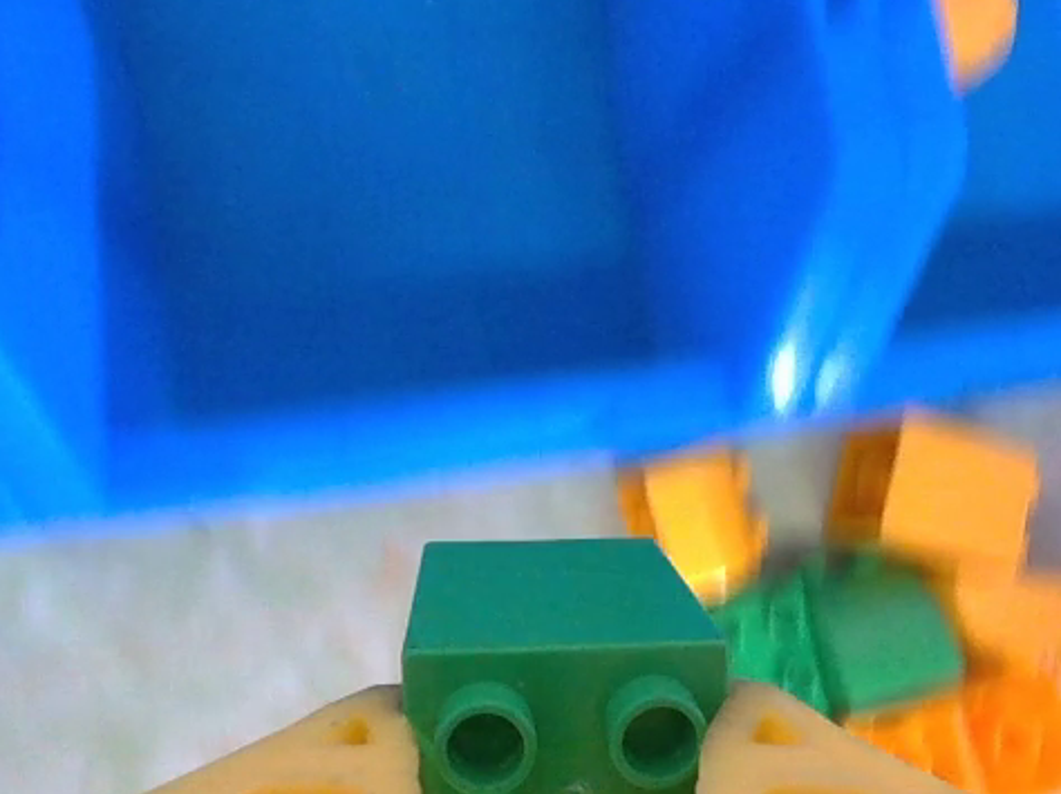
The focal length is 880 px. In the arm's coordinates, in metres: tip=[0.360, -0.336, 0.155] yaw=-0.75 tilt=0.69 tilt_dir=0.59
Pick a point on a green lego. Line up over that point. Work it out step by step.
Green lego: at (558, 716)
Going straight down, the gripper lands at: (556, 687)
Offset right in the image ≈ -0.002 m
Offset up in the image ≈ -0.001 m
Image right, in the arm's axes = (cos(yaw), sin(yaw)) = (cos(-0.75), sin(-0.75)) = (0.732, -0.682)
Image up, in the arm's axes = (-sin(yaw), cos(yaw)) = (0.682, 0.732)
Move = offset right · image right + offset up · image up = -0.002 · (0.732, -0.682) + (-0.001) · (0.682, 0.732) = (-0.002, 0.001) m
Goal = tip + move = (0.360, -0.336) + (-0.002, 0.001) = (0.358, -0.335) m
Distance to move = √((-0.002)² + 0.001²) = 0.002 m
Lined up before moving (within 0.02 m)? 0.002 < 0.02, so yes
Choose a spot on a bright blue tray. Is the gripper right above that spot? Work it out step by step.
Bright blue tray: at (392, 448)
Going straight down, the gripper lands at: (556, 687)
Offset right in the image ≈ -0.019 m
Offset up in the image ≈ 0.035 m
Image right, in the arm's axes = (cos(yaw), sin(yaw)) = (cos(-0.75), sin(-0.75)) = (0.732, -0.682)
Image up, in the arm's axes = (-sin(yaw), cos(yaw)) = (0.682, 0.732)
Move = offset right · image right + offset up · image up = -0.019 · (0.732, -0.682) + 0.035 · (0.682, 0.732) = (0.010, 0.039) m
Goal = tip + move = (0.360, -0.336) + (0.010, 0.039) = (0.370, -0.297) m
Distance to move = √(0.010² + 0.039²) = 0.040 m
Lined up (within 0.02 m)? 0.040 ≥ 0.02, so no
